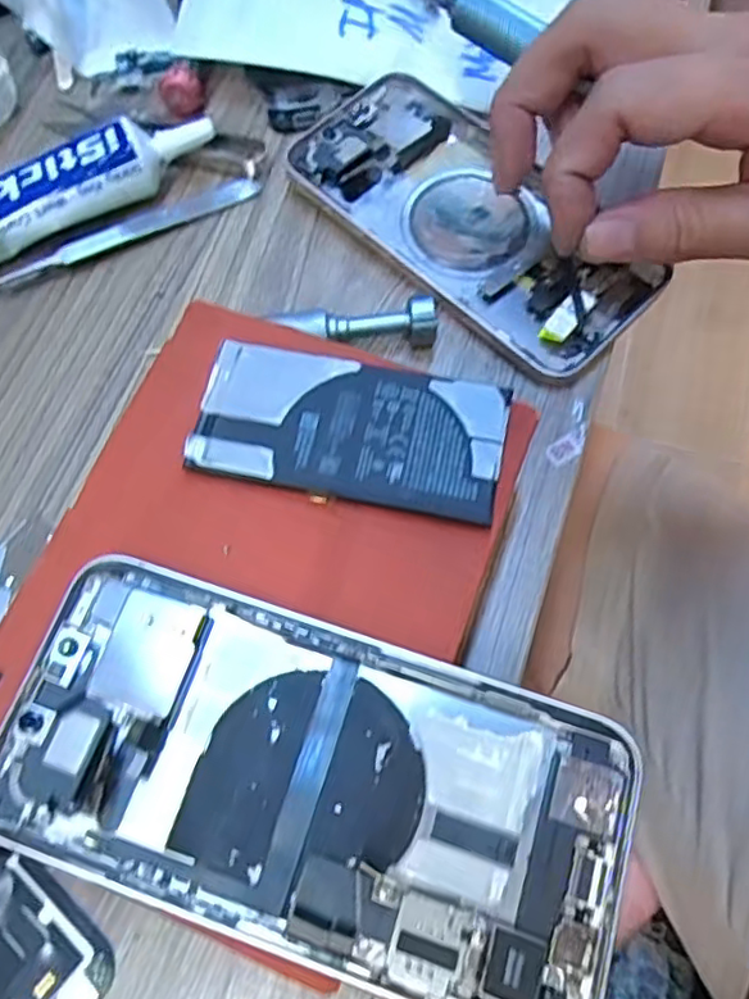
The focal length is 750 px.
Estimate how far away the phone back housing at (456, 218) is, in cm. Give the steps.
Endpoints: (330, 111), (616, 339)
Physical size ≈ 14.0 cm
Apparent size = √((616 − 330)² + (339 − 111)²) = 366 px
Distance from the camera = focal length × physical size / apparent size = 750 × 14.0 / 366 = 28.7 cm
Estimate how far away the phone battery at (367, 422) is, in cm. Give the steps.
Endpoints: (200, 401), (502, 458)
Physical size ≈ 8.7 cm
Apparent size = √((502 − 200)² + (458 − 401)²) = 307 px
Distance from the camera = focal length × physical size / apparent size = 750 × 8.7 / 307 = 21.3 cm
